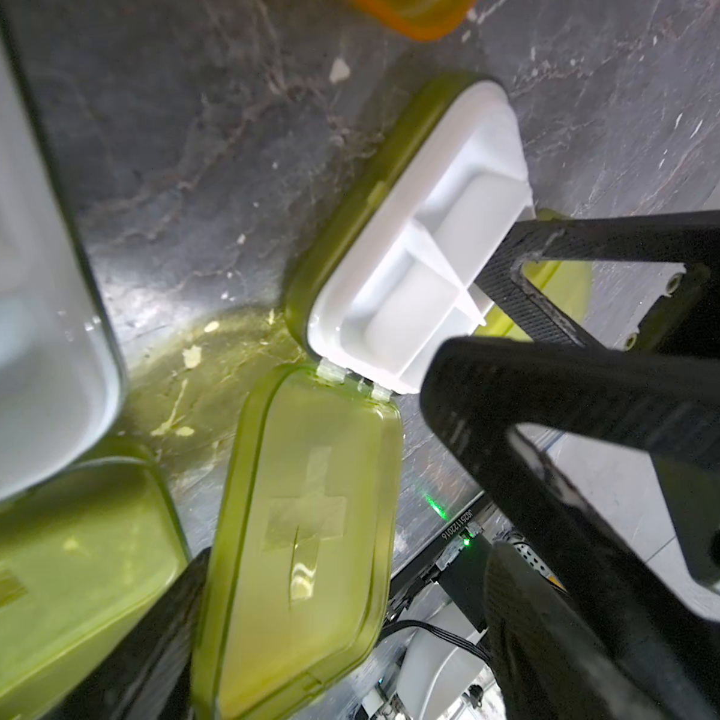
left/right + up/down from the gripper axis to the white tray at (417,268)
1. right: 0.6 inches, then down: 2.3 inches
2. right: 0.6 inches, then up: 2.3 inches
2
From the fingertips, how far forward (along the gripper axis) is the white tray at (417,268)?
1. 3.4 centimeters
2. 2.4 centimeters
1
